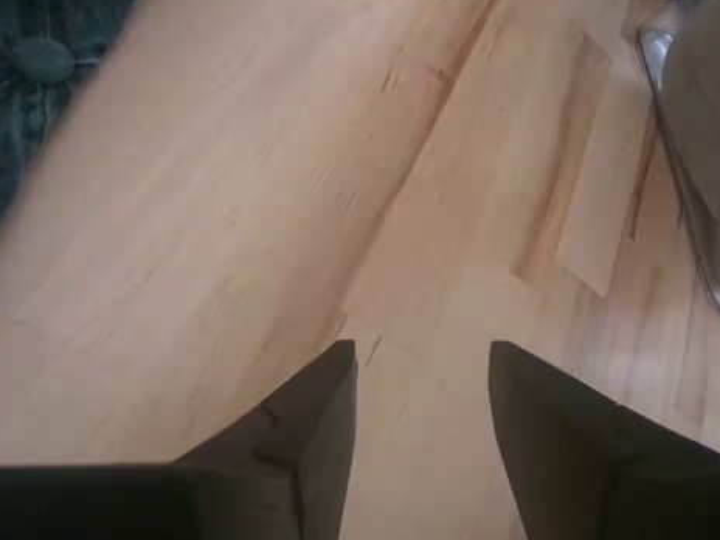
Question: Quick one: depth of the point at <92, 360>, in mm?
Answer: 159 mm

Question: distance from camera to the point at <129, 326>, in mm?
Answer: 166 mm

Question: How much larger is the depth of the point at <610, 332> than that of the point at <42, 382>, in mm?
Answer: 117 mm

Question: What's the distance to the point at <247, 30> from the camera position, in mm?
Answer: 215 mm

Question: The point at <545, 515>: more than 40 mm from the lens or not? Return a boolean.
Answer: true

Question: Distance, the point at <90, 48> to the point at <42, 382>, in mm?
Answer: 112 mm

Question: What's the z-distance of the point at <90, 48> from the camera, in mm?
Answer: 177 mm

